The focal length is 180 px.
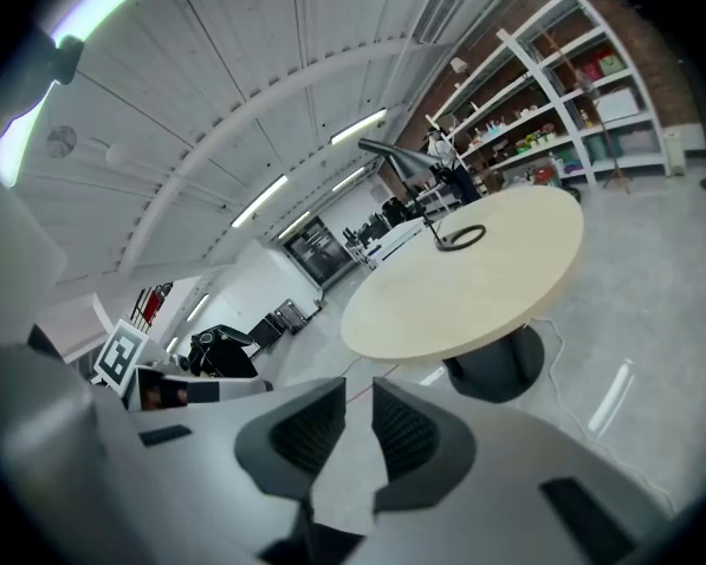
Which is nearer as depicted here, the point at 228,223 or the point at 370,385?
the point at 370,385

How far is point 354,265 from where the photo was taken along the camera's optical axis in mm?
5507

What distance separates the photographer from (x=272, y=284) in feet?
15.56

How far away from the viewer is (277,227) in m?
5.04

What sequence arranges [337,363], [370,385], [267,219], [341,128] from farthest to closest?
[267,219]
[341,128]
[337,363]
[370,385]

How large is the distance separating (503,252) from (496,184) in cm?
320.8

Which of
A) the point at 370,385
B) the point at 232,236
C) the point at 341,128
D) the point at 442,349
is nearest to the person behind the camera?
the point at 442,349

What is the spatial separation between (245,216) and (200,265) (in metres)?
1.70

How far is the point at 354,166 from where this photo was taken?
4897mm

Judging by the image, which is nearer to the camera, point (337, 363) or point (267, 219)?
point (337, 363)

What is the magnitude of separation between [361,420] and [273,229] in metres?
5.32

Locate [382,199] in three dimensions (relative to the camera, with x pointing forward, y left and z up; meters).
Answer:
(5.212, -0.897, 2.606)

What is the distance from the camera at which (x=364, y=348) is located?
1.450 feet

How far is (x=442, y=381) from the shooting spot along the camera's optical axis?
35.86 inches

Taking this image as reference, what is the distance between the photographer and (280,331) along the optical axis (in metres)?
4.61

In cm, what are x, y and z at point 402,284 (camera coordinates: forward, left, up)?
(60.9, -17.5, -0.6)

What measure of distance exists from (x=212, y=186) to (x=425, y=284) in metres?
2.96

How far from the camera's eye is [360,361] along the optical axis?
172.1cm

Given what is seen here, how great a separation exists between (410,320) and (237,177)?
10.275ft

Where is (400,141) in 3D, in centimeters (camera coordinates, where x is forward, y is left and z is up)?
(419.4, -127.8, 402.5)

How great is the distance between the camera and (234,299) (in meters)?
4.65

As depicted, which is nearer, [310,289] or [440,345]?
[440,345]

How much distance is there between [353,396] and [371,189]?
5.43m
